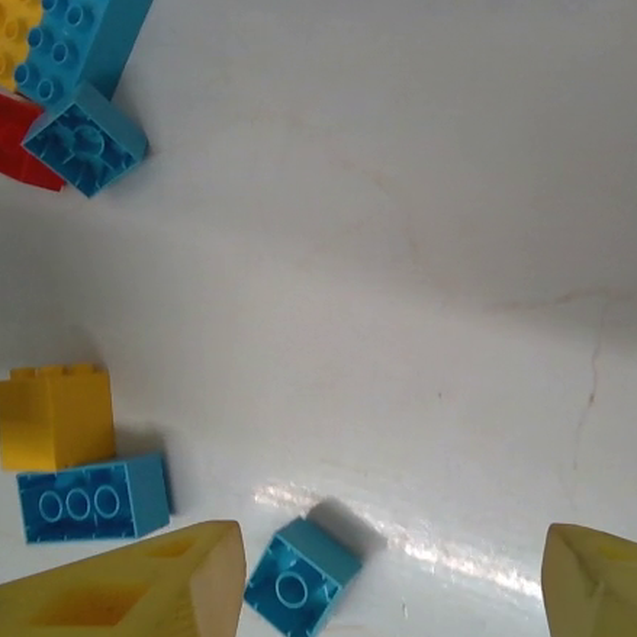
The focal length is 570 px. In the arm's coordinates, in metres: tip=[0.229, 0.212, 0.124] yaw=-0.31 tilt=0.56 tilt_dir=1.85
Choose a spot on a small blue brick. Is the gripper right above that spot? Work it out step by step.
Small blue brick: at (299, 581)
Spot straight below the gripper: (497, 440)
Offset right in the image ≈ -0.070 m
Offset up in the image ≈ -0.055 m
Image right, in the arm's axes = (cos(yaw), sin(yaw)) = (cos(-0.31), sin(-0.31)) = (0.952, -0.305)
Image up, in the arm's axes = (-sin(yaw), cos(yaw)) = (0.305, 0.952)
Move = offset right × image right + offset up × image up = -0.070 × (0.952, -0.305) + (-0.055) × (0.305, 0.952) = (-0.083, -0.031) m
Goal = tip + move = (0.229, 0.212) + (-0.083, -0.031) = (0.146, 0.181) m
Distance to move = √((-0.083)² + (-0.031)²) = 0.089 m
Lined up (within 0.02 m)? 0.089 ≥ 0.02, so no
